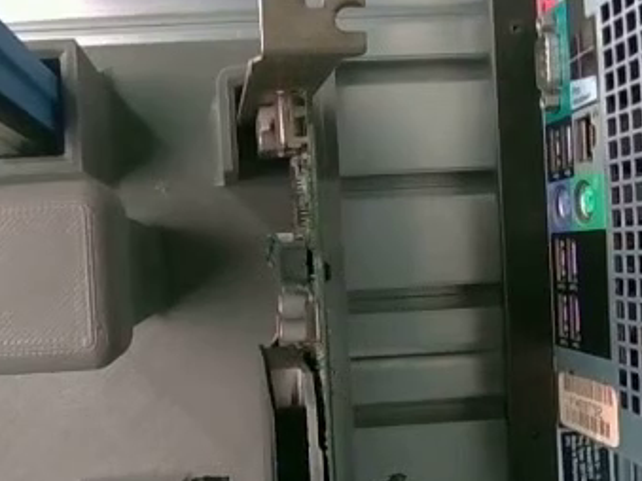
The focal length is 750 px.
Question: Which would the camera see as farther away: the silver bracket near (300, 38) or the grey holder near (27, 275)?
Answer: That's the silver bracket.

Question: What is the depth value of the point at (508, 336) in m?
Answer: 0.249 m or so.

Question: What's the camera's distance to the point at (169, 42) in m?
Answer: Depth: 0.252 m.

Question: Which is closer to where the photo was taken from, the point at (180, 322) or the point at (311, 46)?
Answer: I'd say the point at (311, 46).

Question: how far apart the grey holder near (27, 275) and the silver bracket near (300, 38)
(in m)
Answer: That's roughly 0.062 m.

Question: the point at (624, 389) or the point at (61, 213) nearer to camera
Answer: Closer: the point at (61, 213)

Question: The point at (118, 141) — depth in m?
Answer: It's 0.248 m away.

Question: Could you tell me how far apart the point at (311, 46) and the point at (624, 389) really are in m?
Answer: Straight line: 0.133 m.

